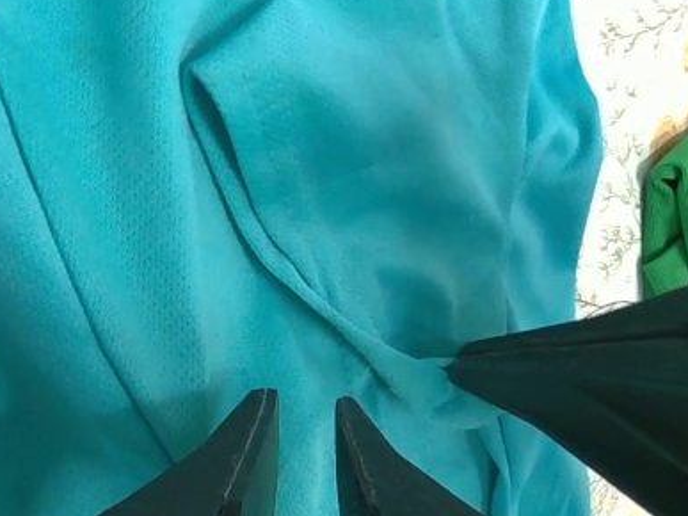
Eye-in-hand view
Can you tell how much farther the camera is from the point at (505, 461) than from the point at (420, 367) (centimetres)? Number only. 5.4
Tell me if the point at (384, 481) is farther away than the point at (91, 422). No
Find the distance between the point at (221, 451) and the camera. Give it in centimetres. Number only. 10.3
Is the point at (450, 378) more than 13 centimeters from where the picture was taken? Yes
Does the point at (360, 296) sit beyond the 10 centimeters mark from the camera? Yes
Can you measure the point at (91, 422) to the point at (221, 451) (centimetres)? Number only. 4.2
